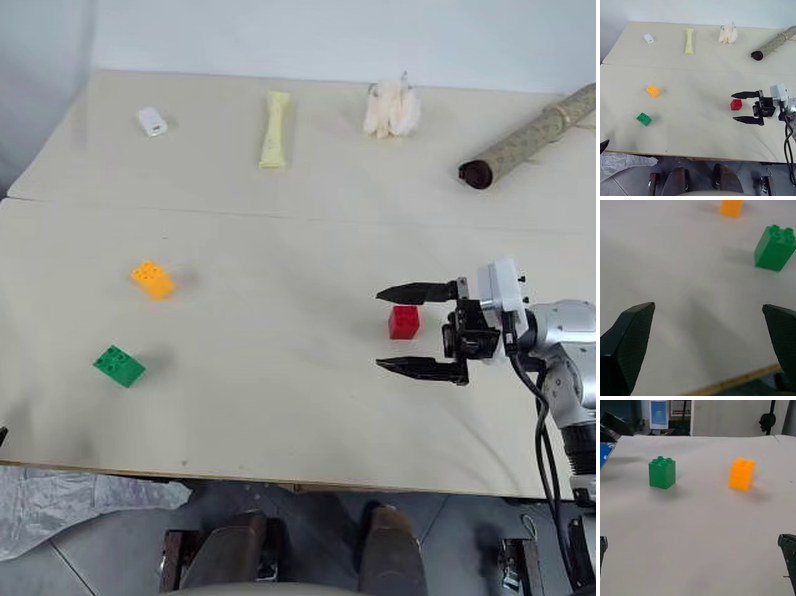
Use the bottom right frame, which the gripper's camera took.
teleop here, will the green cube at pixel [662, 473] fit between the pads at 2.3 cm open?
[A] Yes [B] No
B
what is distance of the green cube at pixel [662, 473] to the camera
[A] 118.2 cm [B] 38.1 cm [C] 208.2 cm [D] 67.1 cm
B
